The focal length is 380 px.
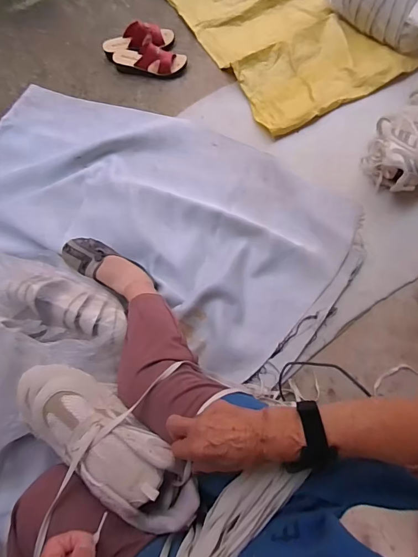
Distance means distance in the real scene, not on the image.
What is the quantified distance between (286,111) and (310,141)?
0.404ft

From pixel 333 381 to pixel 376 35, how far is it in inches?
42.75

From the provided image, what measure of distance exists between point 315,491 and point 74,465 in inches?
11.10

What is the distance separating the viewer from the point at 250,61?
1163 millimetres

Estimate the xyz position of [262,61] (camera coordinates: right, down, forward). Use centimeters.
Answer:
(16.6, -67.5, 118.1)

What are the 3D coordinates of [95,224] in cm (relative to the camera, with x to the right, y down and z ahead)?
(-29.4, -14.1, 98.6)

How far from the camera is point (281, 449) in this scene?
396mm

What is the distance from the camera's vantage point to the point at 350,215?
3.294 ft

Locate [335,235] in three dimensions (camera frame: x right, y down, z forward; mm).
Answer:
(323, -111, 973)

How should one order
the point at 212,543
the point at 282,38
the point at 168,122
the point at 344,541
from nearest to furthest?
the point at 344,541
the point at 212,543
the point at 168,122
the point at 282,38

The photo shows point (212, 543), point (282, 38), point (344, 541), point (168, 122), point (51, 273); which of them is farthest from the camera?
point (282, 38)

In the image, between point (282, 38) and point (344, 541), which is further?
point (282, 38)

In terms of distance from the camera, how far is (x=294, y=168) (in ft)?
3.48

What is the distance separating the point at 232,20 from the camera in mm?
1295

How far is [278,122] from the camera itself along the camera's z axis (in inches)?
43.73

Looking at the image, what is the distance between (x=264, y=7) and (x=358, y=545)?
151.3cm

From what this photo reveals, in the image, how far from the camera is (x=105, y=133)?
1.10 metres

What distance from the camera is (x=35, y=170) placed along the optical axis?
1.06 meters

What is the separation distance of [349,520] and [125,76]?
4.296 ft

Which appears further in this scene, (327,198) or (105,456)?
(327,198)

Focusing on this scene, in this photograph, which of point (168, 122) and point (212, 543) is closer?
point (212, 543)

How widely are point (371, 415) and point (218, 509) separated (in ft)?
0.73

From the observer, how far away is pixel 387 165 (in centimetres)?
95.4
